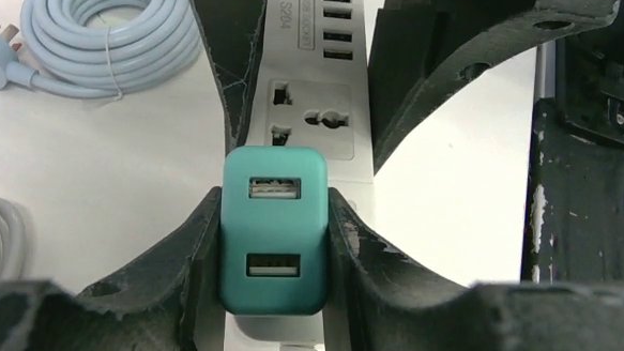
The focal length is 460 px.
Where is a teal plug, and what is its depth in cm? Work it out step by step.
Position in the image: (260, 238)
Opposite edges: (273, 147), (273, 315)
Size in pixels = 315 − 147 = 168 px
True size ≈ 3.8 cm
Depth = focal length × true size ÷ size in pixels = 460 × 3.8 ÷ 168 = 10.4 cm
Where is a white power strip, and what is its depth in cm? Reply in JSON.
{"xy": [310, 100], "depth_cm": 18.2}
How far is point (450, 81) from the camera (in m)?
0.143
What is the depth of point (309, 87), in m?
0.185
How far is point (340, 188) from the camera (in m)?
0.167
